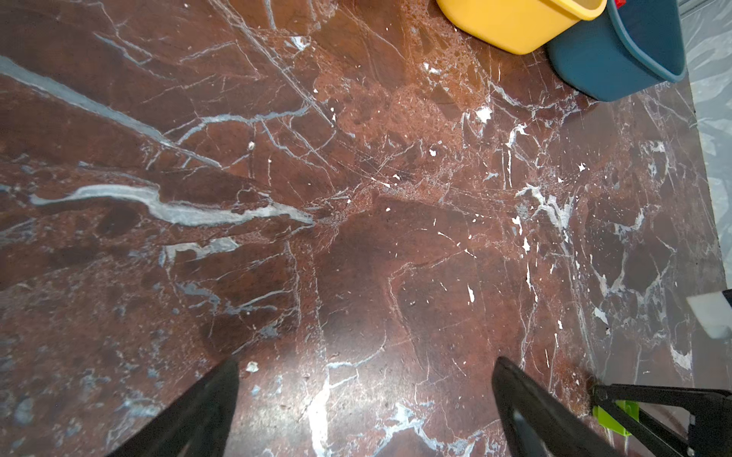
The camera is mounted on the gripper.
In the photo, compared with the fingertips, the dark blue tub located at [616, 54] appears higher.
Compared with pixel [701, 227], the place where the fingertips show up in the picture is lower.
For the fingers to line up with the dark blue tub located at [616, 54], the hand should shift 25 cm right.
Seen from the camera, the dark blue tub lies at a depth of 25 cm.
